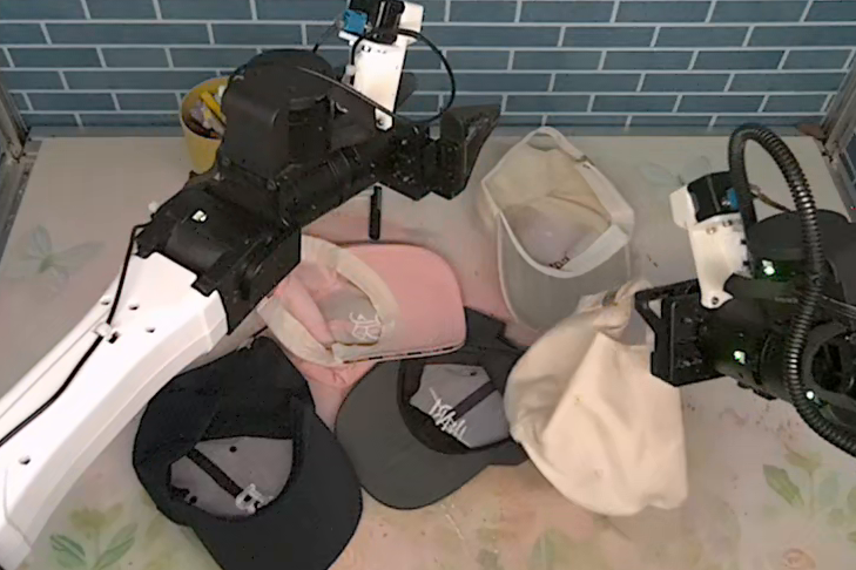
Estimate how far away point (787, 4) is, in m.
1.11
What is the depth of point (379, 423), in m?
0.94
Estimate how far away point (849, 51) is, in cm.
117.7
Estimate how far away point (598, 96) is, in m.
1.23
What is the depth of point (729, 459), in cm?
93.0
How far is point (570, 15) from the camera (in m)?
1.11
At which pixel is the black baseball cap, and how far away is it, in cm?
(315, 492), 87.9 cm
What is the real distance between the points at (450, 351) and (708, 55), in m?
0.56
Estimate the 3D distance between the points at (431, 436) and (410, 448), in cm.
2.8
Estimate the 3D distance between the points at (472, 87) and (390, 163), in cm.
60.0
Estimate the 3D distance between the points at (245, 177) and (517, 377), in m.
0.35
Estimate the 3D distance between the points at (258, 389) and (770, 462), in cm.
55.4
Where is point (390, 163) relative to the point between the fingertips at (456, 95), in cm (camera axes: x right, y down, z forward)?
-5.3, 5.9, -7.1
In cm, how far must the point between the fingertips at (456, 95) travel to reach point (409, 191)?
10.9
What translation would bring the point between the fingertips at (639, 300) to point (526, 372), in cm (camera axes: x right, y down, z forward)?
-8.1, 7.2, 7.1
